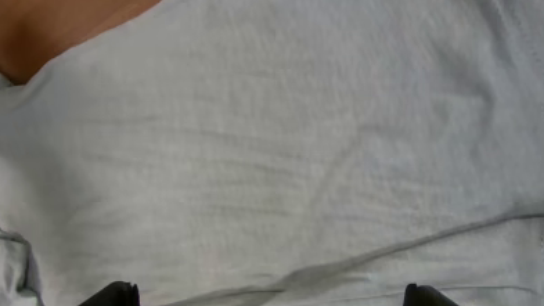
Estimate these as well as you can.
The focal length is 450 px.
Of point x=499, y=204 and point x=168, y=277, the one nearer the lens is point x=499, y=204.
The segment joining point x=349, y=49 and point x=110, y=21 has a length of 19 centimetres.
Seen from the camera, point x=349, y=49 lies at a depth of 24 centimetres.
The vector from point x=493, y=117 to point x=499, y=204 has a length of 4 centimetres.
Between point x=230, y=137 and point x=396, y=252, the lens is nearest to point x=396, y=252.
From the viewpoint of this photo, point x=110, y=21 is 33 centimetres away.
